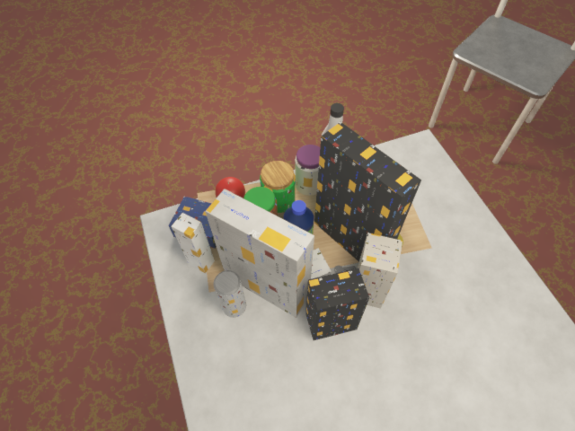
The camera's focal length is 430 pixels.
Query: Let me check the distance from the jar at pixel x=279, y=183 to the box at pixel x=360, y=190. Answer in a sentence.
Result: Taking depth into account, the jar at pixel x=279, y=183 and the box at pixel x=360, y=190 are 0.239 meters apart.
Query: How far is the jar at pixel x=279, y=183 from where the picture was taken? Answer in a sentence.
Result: The estimated depth of the jar at pixel x=279, y=183 from the camera is 0.994 meters.
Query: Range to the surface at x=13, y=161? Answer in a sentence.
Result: In this image, the depth of the surface at x=13, y=161 is roughly 2.225 meters.
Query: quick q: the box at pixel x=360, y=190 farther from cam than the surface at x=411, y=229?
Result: No.
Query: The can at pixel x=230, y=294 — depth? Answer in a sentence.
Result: From the lens, the can at pixel x=230, y=294 is about 0.831 meters away.
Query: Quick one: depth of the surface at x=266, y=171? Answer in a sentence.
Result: The distance between the lens and the surface at x=266, y=171 is 1.013 meters.
